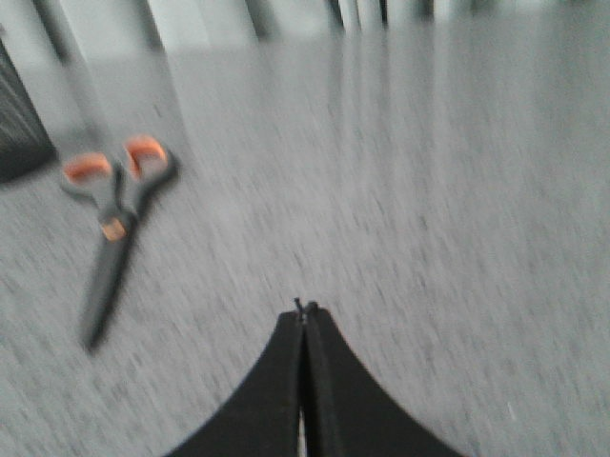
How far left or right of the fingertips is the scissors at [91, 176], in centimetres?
15.7cm left
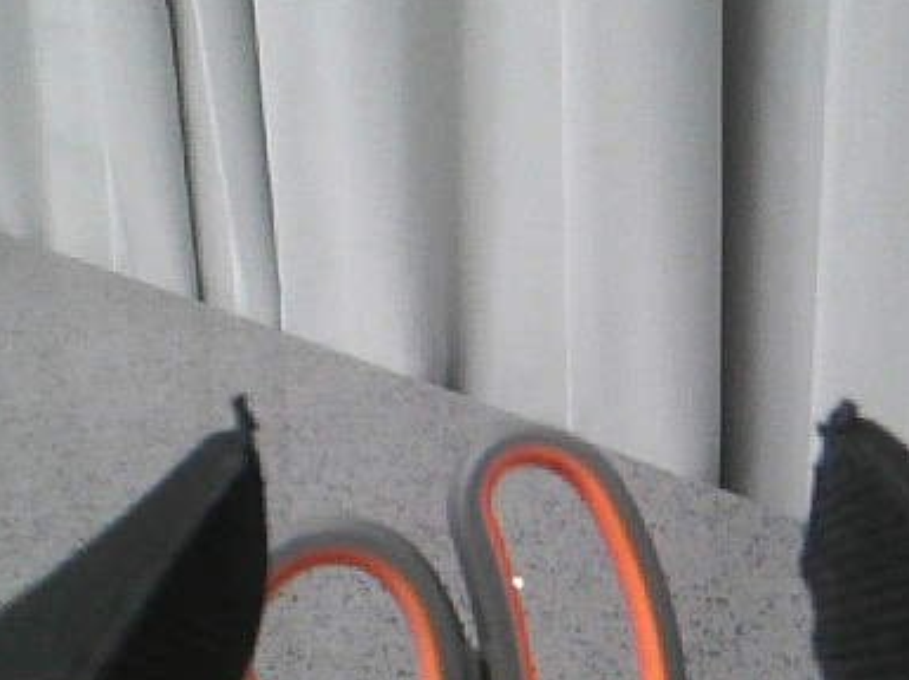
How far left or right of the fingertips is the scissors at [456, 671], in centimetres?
1.6cm left
